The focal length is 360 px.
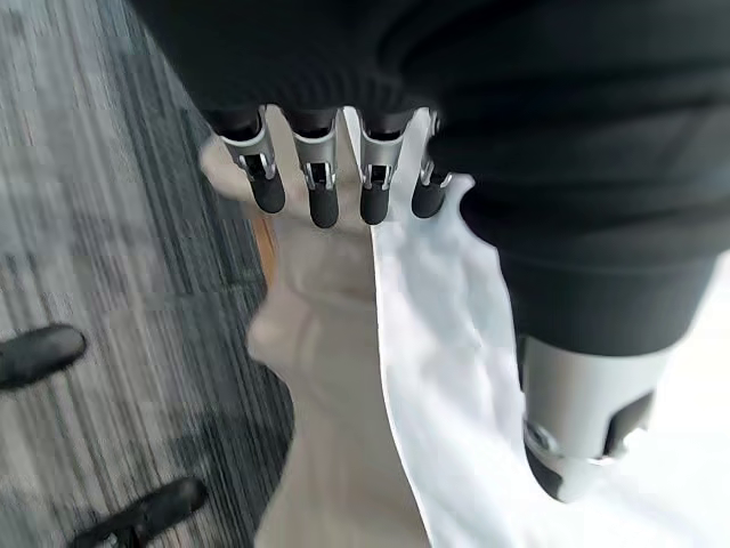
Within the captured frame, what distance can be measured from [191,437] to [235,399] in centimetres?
9.1

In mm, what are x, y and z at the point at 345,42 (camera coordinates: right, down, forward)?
(-4, -39, 55)

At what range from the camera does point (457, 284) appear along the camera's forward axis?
188 mm

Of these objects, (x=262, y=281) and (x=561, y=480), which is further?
(x=262, y=281)

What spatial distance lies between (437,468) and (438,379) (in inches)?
1.71

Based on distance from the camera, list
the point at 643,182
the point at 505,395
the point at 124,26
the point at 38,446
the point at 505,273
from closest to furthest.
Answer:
the point at 643,182, the point at 505,273, the point at 505,395, the point at 38,446, the point at 124,26

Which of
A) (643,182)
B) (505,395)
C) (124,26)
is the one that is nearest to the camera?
(643,182)

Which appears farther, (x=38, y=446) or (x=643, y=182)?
(x=38, y=446)

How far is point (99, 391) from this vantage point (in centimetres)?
55.9

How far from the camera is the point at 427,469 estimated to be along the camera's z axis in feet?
0.588

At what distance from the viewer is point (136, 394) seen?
58.3 cm

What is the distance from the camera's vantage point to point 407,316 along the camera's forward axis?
18.8 cm

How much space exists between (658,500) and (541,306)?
0.627ft

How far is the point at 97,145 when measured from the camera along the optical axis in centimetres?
58.2

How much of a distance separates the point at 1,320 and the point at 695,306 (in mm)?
740

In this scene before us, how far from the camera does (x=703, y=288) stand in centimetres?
5.3

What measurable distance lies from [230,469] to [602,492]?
0.630 metres

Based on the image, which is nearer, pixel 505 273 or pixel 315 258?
pixel 505 273

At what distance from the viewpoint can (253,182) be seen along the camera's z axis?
15.0cm

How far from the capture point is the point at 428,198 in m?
0.160

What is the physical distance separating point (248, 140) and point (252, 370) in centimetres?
61.2

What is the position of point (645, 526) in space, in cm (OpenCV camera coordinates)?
(13.6, 11.6, 17.7)

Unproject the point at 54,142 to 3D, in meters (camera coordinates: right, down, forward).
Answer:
(-0.497, -0.238, 0.555)
